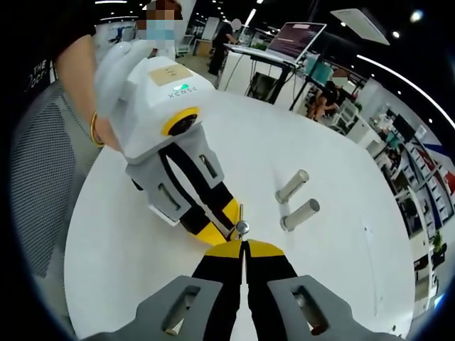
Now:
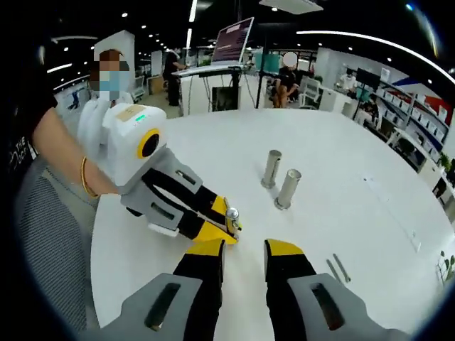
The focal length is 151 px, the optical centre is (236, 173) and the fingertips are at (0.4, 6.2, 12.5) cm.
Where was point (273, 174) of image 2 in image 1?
[291, 192]
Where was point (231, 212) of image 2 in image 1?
[242, 225]
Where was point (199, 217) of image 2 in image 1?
[206, 216]
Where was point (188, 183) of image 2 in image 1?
[208, 174]
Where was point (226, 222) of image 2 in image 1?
[231, 231]
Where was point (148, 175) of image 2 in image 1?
[168, 149]
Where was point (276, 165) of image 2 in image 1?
[298, 185]
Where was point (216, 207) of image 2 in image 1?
[227, 211]
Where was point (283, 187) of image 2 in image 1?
[297, 212]
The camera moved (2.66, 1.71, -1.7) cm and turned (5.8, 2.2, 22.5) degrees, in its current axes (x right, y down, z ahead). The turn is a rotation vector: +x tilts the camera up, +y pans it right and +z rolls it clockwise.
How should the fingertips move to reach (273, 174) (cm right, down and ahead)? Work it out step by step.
Same point in image 1: (291, 192)
Lens distortion: too large to triangulate
Depth ≈ 23.5 cm
Right of the camera = (x − centre x) × depth ÷ focal length = (273 − 236) × 23.5 ÷ 151 = 5.8 cm
Down from the camera = (y − centre y) × depth ÷ focal length = (174 − 173) × 23.5 ÷ 151 = 0.2 cm
Offset = (right, down, depth) − fingertips = (5.8, 0.2, 23.5) − (0.4, 6.2, 12.5) = (5.4, -6.0, 11.0) cm
Between the fingers? no
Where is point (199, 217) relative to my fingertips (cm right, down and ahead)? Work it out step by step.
Same point in image 1: (206, 216)
Lens distortion: small
Corrected for the turn = (206, 216) rotated by (-5.8, -2.2, -22.5) degrees = (222, 243)
Disparity in y = 243 − 217 = 26 px
Pixels from centre = 243 − 173 = 70 px
Depth = (focal length × move down − pixels from centre × move ahead) ÷ disparity = (151 × 1.71 − 70 × (-1.7)) ÷ 26 = (258.21 − (-119)) ÷ 26 = 377.21 ÷ 26 = 14.5 cm
Right of the camera ≈ -3.8 cm
Down from the camera ≈ 4.5 cm
Offset = (right, down, depth) − fingertips = (-3.8, 4.5, 14.5) − (0.4, 6.2, 12.5) = (-4.2, -1.7, 2.0) cm
Between the fingers? no
